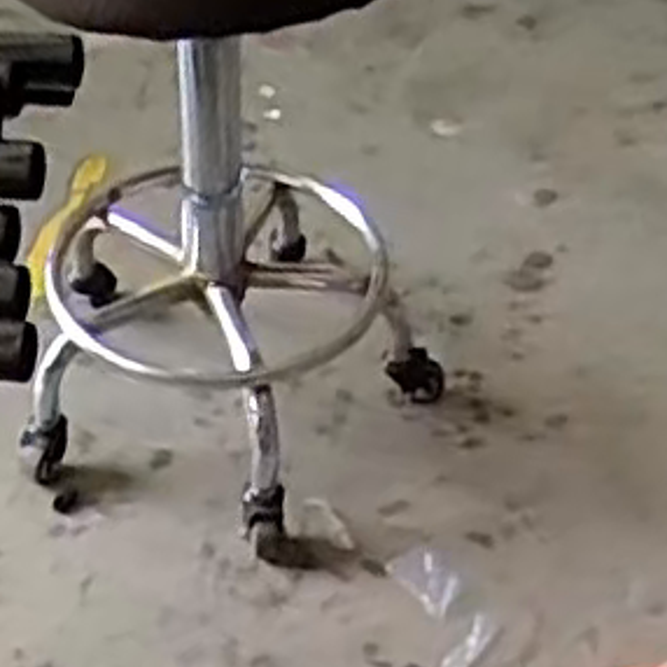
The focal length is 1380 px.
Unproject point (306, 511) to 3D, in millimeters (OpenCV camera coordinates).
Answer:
(-23, 146, 1135)

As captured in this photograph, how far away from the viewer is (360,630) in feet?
3.466

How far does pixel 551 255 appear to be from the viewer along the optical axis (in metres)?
1.367

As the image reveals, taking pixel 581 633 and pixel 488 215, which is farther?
pixel 488 215

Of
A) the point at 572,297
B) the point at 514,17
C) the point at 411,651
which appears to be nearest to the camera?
the point at 411,651

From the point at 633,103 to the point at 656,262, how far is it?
0.754 ft

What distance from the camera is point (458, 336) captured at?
4.221 feet

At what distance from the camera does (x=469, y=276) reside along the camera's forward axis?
52.31 inches

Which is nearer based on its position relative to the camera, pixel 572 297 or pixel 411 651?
pixel 411 651

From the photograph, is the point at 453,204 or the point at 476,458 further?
the point at 453,204

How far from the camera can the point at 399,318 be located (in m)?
1.172

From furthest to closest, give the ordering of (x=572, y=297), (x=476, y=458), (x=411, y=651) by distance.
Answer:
1. (x=572, y=297)
2. (x=476, y=458)
3. (x=411, y=651)

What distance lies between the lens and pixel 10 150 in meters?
0.497

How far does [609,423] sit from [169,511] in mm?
390

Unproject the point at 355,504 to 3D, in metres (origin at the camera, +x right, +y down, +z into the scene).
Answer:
(0.017, 0.142, 1.145)

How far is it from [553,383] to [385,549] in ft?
0.788

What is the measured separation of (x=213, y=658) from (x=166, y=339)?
319 mm

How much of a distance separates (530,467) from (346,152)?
51.3 centimetres

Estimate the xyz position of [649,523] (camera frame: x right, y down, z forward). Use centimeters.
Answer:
(25.0, 15.2, 113.3)

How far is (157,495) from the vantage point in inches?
45.27

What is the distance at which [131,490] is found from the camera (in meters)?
1.155

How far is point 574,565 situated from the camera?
3.597 ft

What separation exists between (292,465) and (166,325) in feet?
0.578
